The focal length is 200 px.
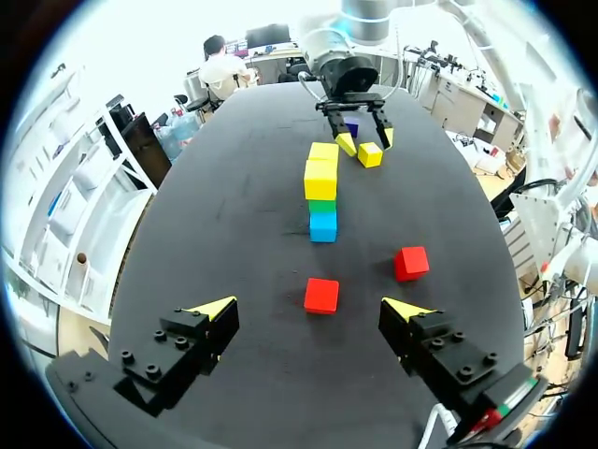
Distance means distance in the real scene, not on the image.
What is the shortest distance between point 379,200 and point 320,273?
14.1 cm

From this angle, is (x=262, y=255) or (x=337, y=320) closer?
(x=337, y=320)

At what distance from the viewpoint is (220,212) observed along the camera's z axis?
0.276m

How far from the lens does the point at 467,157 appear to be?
133.8cm

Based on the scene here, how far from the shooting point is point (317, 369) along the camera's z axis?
0.164m

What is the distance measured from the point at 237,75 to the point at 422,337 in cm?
217.6

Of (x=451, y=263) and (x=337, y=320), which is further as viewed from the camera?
(x=451, y=263)

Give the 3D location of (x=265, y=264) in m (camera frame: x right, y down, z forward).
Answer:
(-0.051, 0.042, 0.230)

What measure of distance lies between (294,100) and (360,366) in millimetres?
621

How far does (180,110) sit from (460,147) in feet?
8.959

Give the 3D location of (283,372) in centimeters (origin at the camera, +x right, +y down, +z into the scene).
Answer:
(-2.5, 14.7, 16.2)

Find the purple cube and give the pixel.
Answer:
(352, 129)

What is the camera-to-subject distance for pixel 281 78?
1755mm

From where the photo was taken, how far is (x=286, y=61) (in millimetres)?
1737

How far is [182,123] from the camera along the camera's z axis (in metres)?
1.426

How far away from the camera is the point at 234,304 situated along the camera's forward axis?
3.90 inches

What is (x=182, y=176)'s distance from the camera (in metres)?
0.335

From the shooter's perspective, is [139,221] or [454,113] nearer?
[139,221]
